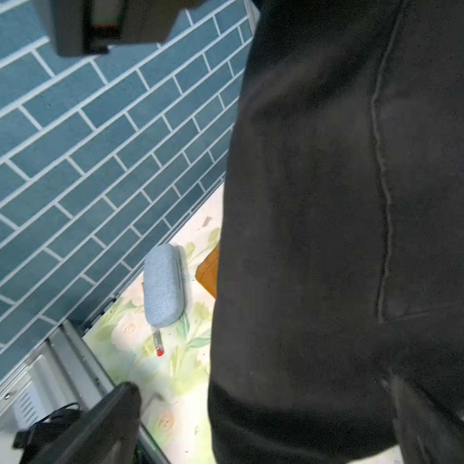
Q: Of the two sideways gaps around the red-tipped pen at (156,341), is the gap to the left border the smaller one?
[A] no [B] yes
A: B
Q: If you covered the half of the photo that does show the grey-blue oval case at (162,289), which half would stay visible, left or right?
[A] right [B] left
A: A
Q: To spot the grey-blue oval case at (162,289) near the end of an edge-to-edge sweep of the photo, should the sweep begin at the right or left edge?
[A] right [B] left
A: A
Q: If the camera rolled a full turn around its lens axis, which side of the image would the red-tipped pen at (156,341) be on, right or left?
[A] left [B] right
A: A
